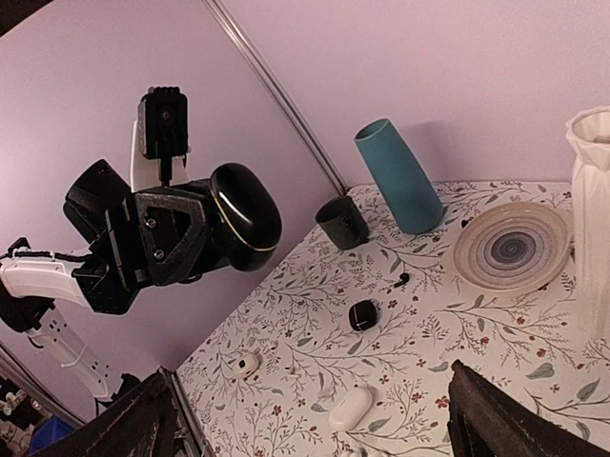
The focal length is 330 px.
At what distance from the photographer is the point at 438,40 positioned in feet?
1.483

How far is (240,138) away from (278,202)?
8.06 inches

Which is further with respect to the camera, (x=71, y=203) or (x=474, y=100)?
(x=474, y=100)

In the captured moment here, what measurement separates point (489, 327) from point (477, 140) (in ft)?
1.172

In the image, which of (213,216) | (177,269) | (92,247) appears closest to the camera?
(213,216)

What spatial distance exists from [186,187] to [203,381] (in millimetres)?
547

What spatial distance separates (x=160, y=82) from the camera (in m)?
0.696

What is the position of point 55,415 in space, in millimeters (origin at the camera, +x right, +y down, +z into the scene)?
(-654, 494, 572)

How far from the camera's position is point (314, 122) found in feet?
2.860

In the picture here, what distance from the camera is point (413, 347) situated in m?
0.409

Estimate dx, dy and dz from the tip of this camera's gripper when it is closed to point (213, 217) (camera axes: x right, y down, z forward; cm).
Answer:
(-4.7, -5.7, 6.5)

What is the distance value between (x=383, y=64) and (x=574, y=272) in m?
0.495

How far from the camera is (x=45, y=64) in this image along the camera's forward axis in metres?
0.530

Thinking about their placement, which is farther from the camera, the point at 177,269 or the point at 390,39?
the point at 390,39

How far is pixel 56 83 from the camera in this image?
555 millimetres

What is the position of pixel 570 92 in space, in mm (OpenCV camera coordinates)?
(392, -198, 343)

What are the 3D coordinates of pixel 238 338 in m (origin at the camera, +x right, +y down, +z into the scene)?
(-0.146, 0.242, 0.666)

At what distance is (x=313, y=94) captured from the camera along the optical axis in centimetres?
78.6

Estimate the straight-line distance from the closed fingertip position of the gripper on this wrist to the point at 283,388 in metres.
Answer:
0.441

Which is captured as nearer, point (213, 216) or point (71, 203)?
point (213, 216)

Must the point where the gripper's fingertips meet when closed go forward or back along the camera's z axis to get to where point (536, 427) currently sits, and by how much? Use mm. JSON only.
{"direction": "back", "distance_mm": 41}

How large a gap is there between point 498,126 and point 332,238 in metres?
0.405

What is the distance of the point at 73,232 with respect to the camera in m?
0.613

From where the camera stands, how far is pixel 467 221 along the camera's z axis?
0.520m

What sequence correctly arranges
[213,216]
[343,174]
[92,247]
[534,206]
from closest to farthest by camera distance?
[213,216]
[92,247]
[534,206]
[343,174]

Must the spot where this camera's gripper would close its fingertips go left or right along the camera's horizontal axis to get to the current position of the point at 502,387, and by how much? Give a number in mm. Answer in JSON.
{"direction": "right", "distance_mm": 218}

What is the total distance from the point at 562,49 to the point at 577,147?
283mm
